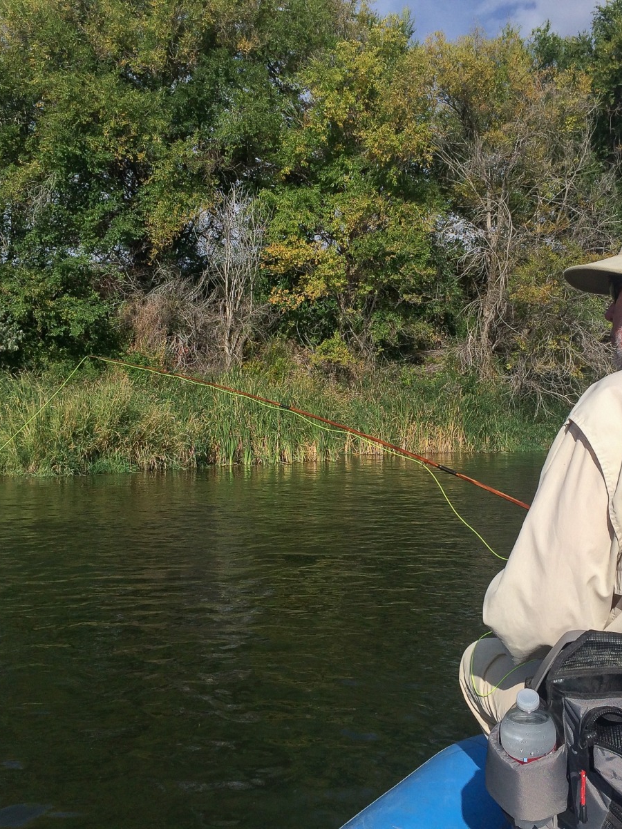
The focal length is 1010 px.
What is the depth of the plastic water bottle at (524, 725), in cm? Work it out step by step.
Endpoints: (527, 687), (527, 762)
True size ≈ 13.0 cm
Apparent size = 762 - 687 = 75 px
Depth = focal length * true size / apparent size = 1010 * 13.0 / 75 = 175.1 cm
